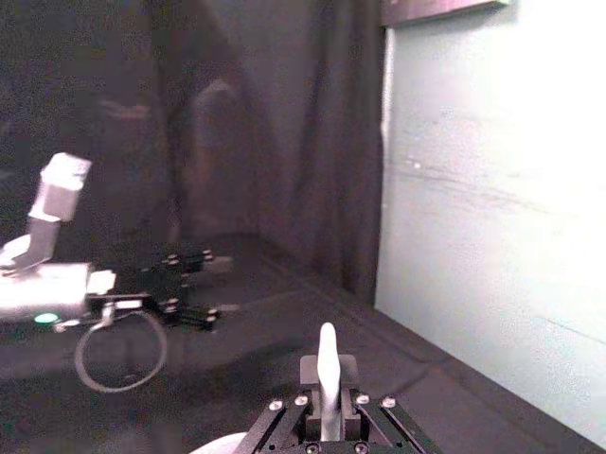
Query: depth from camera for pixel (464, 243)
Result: 78.2 cm from the camera.
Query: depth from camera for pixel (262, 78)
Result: 81.9 cm from the camera.
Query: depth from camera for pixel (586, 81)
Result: 56.3 cm from the camera.
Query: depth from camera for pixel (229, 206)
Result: 90.7 cm from the camera.
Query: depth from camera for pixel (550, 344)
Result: 67.2 cm from the camera.
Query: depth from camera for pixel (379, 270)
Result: 100.7 cm from the camera.
